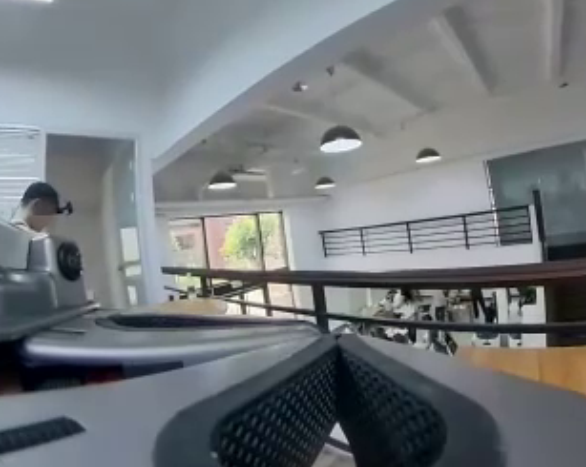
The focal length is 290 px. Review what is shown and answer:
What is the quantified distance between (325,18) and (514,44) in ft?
12.78

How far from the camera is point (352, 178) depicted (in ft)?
20.71

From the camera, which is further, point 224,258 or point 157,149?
point 224,258

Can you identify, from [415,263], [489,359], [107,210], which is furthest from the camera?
[415,263]

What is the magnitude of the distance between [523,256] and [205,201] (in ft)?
20.00

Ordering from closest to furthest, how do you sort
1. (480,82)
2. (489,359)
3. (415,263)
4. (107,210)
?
(489,359) < (107,210) < (480,82) < (415,263)

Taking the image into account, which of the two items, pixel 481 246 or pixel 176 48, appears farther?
pixel 481 246

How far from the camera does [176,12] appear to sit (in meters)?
2.37

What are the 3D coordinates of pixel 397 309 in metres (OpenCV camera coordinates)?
(2.044, 1.558, 5.436)

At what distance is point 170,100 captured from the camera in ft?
8.27

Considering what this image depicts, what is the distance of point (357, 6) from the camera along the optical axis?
1.03 meters

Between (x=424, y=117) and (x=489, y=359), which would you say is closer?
(x=489, y=359)

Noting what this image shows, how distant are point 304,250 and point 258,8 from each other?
5274 millimetres

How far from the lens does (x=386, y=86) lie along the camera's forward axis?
415.8 cm

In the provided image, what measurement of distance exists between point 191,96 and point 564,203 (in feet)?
20.06

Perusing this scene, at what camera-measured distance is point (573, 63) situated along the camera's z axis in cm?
286.6

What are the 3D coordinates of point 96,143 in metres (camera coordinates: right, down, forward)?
(-1.946, -0.818, 2.532)

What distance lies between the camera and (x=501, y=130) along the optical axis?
4.36m

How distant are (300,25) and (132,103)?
211.0 centimetres

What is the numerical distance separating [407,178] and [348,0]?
501.0 cm

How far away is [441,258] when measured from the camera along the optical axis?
5.36 metres

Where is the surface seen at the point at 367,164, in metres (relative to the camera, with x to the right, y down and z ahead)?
(1.636, -1.523, 6.105)

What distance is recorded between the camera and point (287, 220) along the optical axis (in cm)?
627.0
